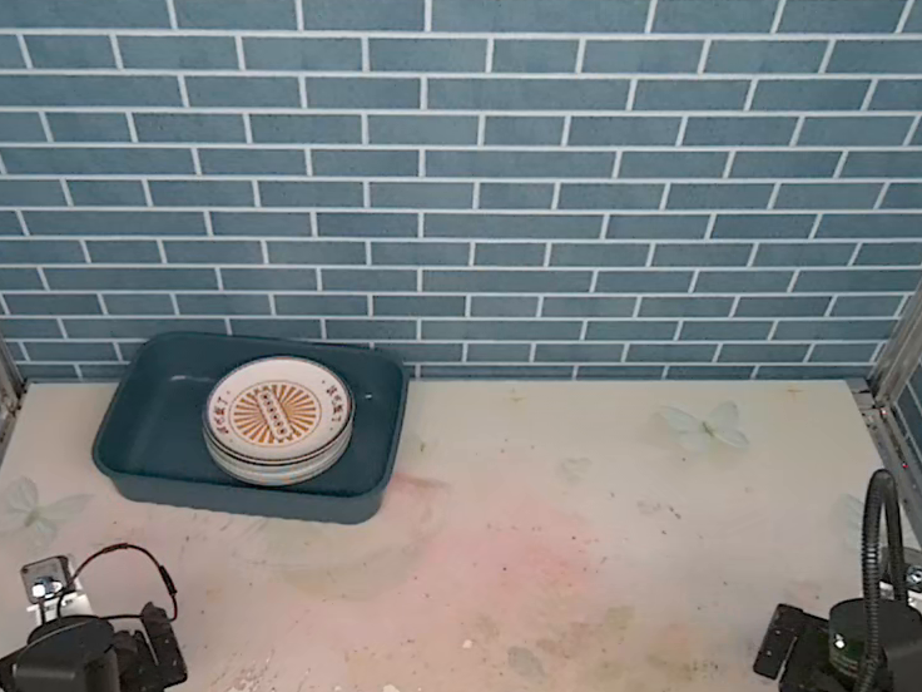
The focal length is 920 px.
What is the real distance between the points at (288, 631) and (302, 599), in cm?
4.4
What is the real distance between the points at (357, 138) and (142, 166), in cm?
24.8
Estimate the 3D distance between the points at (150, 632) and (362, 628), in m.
0.29
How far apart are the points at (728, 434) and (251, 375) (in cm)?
62.3
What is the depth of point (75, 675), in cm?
61.2
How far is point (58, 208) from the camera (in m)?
1.08
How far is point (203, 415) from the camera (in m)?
1.13
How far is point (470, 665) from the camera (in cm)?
98.6
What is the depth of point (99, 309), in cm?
119.8
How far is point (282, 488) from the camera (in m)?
1.09
